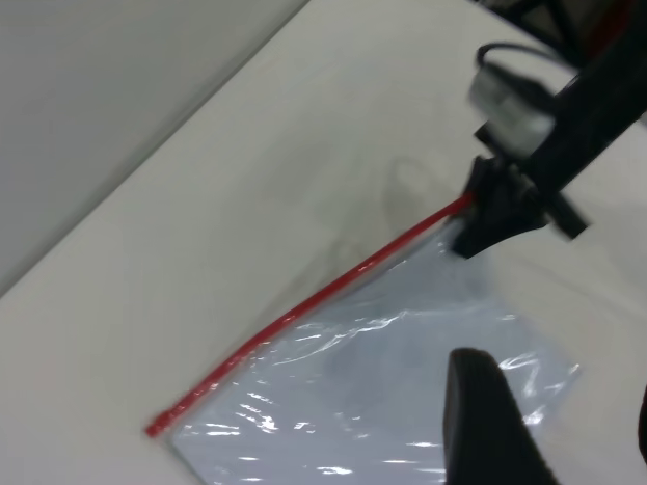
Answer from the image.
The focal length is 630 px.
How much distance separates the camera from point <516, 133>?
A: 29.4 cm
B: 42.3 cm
B: 42.3 cm
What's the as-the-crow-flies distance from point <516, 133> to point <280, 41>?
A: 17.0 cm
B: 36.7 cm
B: 36.7 cm
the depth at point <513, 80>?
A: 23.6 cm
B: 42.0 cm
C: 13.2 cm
B: 42.0 cm
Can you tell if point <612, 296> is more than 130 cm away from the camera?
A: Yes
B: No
B: No
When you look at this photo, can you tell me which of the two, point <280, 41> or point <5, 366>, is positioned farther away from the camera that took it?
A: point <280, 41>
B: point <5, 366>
A: point <280, 41>
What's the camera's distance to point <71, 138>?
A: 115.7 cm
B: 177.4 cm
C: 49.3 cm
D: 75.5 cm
C: 49.3 cm
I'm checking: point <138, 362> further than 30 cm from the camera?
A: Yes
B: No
A: Yes
